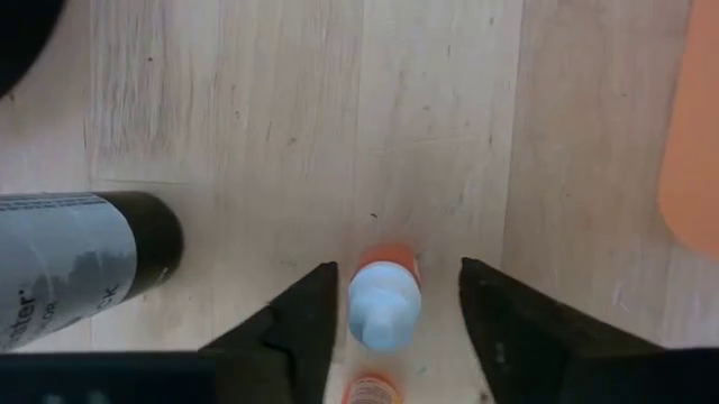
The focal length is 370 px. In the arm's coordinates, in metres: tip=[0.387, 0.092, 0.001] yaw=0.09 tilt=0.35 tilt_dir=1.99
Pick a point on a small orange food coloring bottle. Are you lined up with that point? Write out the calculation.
Small orange food coloring bottle: at (384, 305)
Spot straight below the gripper: (396, 268)
Gap right in the image ≈ -0.001 m
Gap up in the image ≈ -0.001 m
Image right, in the arm's axes = (cos(yaw), sin(yaw)) = (cos(0.09), sin(0.09)) = (0.996, 0.090)
Image up, in the arm's axes = (-sin(yaw), cos(yaw)) = (-0.090, 0.996)
Move = gap right * image right + gap up * image up = -0.001 * (0.996, 0.090) + (-0.001) * (-0.090, 0.996) = (-0.001, -0.001) m
Goal = tip + move = (0.387, 0.092) + (-0.001, -0.001) = (0.386, 0.091) m
Distance to move = sqrt((-0.001)^2 + (-0.001)^2) = 0.001 m
Lined up (within 0.02 m)? 0.001 < 0.02, so yes
